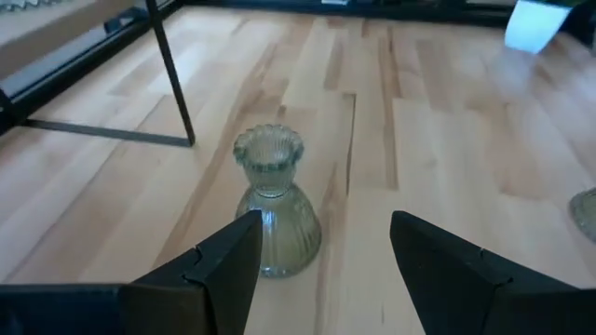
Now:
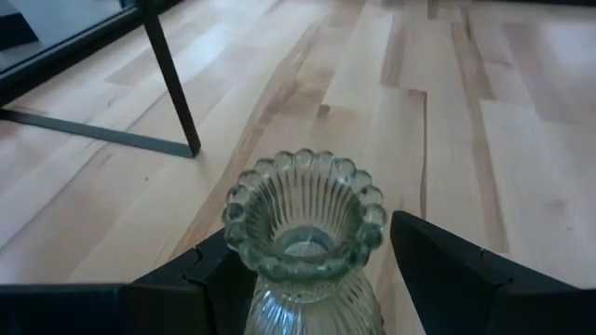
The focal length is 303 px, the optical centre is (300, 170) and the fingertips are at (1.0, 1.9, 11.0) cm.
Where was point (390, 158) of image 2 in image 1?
[328, 140]
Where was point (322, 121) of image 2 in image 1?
[281, 117]
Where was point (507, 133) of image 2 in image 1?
[408, 120]
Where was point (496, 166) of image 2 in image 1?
[398, 141]
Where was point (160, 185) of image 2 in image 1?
[167, 170]
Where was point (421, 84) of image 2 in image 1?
[353, 87]
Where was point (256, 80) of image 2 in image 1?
[229, 90]
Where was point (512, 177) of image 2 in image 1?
[407, 148]
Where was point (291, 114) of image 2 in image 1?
[259, 113]
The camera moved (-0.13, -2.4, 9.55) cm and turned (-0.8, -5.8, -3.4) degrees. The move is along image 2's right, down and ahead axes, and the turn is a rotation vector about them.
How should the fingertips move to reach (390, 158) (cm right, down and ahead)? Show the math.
Same point in image 1: (328, 140)
Lens distortion: small
Corrected for the turn = (328, 140) rotated by (0.8, 5.8, 3.4) degrees = (361, 138)
Parallax in x = 361 − 390 = -29 px
Pixels from centre = 361 − 300 = 61 px
Depth = (focal length × move right − pixels from centre × move ahead) ÷ parallax = (303 × (-0.13) − 61 × 9.55) ÷ (-29) = (-39.39 − 582.55) ÷ (-29) = -621.94 ÷ (-29) = 21.4 cm
Right of the camera = (x − centre x) × depth ÷ focal length = (390 − 300) × 21.4 ÷ 303 = 6.4 cm
Down from the camera = (y − centre y) × depth ÷ focal length = (158 − 170) × 21.4 ÷ 303 = -0.8 cm
Offset = (right, down, depth) − fingertips = (6.4, -0.8, 21.4) − (1.0, 1.9, 11.0) = (5.4, -2.7, 10.4) cm
Is that point where the fingertips would close? no
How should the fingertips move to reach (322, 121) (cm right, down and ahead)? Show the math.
Same point in image 1: (281, 117)
Lens distortion: small
Corrected for the turn = (281, 117) rotated by (0.8, 5.8, 3.4) degrees = (315, 113)
Parallax in y = 113 − 121 = -8 px, too small to triangulate
Depth by eye ≈ 24.6 cm
Right of the camera = (x − centre x) × depth ÷ focal length = (322 − 300) × 24.6 ÷ 303 = 1.8 cm
Down from the camera = (y − centre y) × depth ÷ focal length = (121 − 170) × 24.6 ÷ 303 = -4.0 cm
Offset = (right, down, depth) − fingertips = (1.8, -4.0, 24.6) − (1.0, 1.9, 11.0) = (0.8, -5.9, 13.6) cm
Is that point where the fingertips would close? no
